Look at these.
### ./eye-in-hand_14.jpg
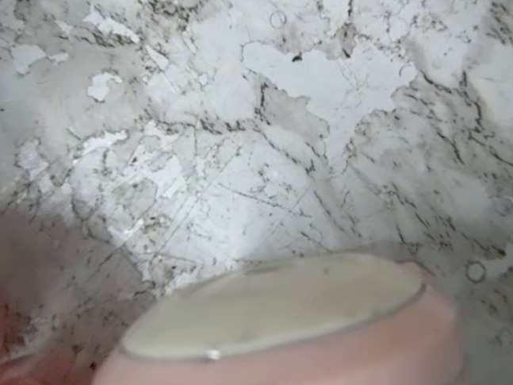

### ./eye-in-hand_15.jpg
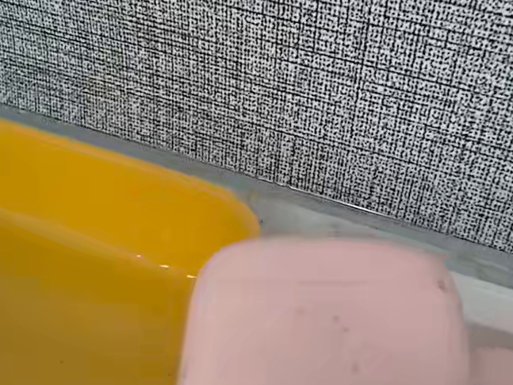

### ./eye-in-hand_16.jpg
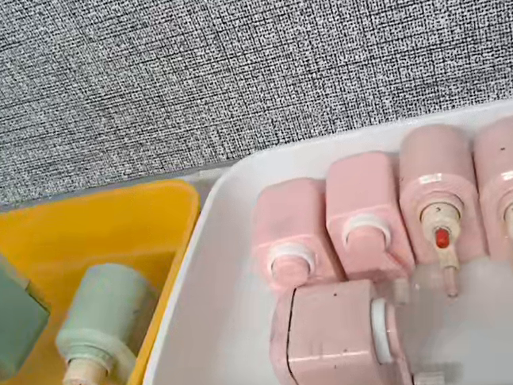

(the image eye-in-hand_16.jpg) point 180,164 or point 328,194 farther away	point 180,164
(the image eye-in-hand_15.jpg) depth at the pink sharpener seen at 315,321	3.4 in
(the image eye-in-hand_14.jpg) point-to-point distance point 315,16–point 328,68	0.6 in
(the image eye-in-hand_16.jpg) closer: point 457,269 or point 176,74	point 457,269
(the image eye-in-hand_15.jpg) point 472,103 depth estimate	14.4 in
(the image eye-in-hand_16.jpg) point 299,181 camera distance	16.6 in
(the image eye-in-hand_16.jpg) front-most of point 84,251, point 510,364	point 510,364
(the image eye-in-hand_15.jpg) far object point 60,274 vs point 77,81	point 77,81
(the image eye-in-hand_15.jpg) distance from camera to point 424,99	15.0 in
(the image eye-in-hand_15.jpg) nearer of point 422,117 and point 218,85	point 422,117
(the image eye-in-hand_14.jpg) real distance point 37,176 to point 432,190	4.6 in
